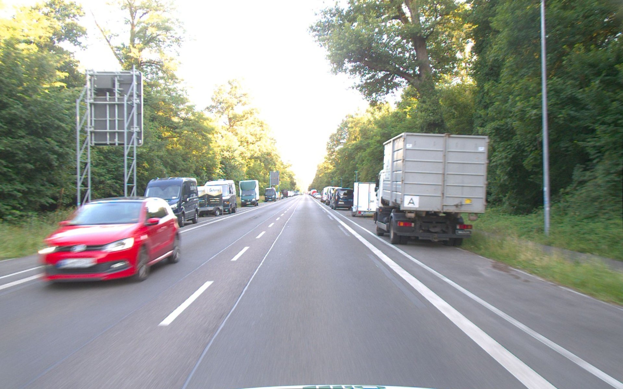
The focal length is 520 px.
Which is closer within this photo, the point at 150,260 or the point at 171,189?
the point at 150,260

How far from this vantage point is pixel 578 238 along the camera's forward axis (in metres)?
17.0

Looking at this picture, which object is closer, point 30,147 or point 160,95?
point 30,147

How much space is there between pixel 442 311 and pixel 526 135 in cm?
1896

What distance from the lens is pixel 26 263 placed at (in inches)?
518

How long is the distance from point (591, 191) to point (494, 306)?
13.3 metres

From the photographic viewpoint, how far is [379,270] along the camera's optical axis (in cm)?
1072

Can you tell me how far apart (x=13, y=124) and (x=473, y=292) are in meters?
23.0

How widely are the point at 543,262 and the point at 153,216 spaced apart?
871cm

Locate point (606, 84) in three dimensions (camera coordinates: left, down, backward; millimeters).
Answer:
(-10614, -3730, -19151)

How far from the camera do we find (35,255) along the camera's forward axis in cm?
1504

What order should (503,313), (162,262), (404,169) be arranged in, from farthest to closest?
(404,169), (162,262), (503,313)

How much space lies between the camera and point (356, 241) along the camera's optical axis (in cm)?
1701

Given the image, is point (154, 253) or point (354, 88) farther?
point (354, 88)

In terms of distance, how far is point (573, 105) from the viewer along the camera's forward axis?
21.2 m

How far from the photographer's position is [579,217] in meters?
18.3

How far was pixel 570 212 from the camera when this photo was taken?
61.4ft

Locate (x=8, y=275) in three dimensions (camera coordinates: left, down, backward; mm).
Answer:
(6447, 1678, -10973)

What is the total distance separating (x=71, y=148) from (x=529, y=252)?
862 inches

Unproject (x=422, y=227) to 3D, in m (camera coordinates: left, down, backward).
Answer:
(-3.17, 1.02, -15.60)

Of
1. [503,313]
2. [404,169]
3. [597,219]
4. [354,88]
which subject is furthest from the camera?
[354,88]

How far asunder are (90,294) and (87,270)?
1.06 m

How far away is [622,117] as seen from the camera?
1814cm
